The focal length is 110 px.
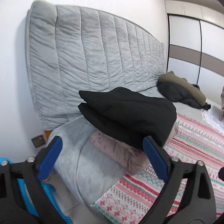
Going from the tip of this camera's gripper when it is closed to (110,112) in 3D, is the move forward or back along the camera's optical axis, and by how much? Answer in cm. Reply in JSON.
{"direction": "forward", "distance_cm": 13.7}

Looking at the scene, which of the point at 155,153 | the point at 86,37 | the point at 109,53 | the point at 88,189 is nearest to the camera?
the point at 155,153

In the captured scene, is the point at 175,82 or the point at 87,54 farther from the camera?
the point at 175,82

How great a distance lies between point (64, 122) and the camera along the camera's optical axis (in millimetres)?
452

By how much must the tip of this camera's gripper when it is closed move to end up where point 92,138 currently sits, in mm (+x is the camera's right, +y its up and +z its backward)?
(-58, -68, -250)

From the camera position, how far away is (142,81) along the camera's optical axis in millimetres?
864

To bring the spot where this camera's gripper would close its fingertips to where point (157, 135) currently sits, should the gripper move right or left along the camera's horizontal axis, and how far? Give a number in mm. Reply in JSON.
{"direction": "right", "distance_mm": 113}

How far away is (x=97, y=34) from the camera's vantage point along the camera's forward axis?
0.42m

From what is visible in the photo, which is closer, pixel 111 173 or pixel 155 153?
pixel 155 153

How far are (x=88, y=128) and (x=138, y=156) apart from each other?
0.855 ft

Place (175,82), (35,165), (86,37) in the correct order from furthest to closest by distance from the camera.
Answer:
(175,82) → (86,37) → (35,165)

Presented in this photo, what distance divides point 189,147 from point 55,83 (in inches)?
26.74

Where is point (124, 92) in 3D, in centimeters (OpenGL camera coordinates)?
(5.0, 7.7, -41.5)

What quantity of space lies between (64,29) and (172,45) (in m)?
2.13

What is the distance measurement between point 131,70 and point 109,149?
1.892 ft

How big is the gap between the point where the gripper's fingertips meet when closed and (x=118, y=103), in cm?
16.0

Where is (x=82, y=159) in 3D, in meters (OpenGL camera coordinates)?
(-0.102, -0.168, -0.340)

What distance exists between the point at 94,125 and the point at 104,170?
15.9cm

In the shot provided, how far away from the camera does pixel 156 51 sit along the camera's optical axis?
99.5 centimetres

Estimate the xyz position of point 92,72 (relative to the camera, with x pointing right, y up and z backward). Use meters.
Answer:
(-0.094, 0.188, -0.475)

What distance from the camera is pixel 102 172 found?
0.31 m

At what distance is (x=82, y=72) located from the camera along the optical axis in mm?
437

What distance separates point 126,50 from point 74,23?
407 millimetres

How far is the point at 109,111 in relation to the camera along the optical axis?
269mm

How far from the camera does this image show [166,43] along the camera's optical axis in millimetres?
1457

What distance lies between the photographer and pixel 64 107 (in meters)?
0.42

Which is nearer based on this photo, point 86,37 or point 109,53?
point 86,37
